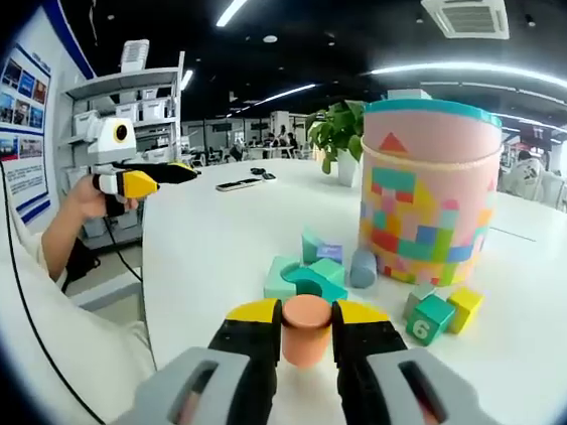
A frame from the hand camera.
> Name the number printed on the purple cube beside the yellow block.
The cube beside the yellow block is green, not purple, and it shows a 6.
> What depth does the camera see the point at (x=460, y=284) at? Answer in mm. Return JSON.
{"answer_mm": 179}
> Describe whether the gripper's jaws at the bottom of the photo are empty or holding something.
Holding something
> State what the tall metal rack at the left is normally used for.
It is normally used for storing things on its shelves.
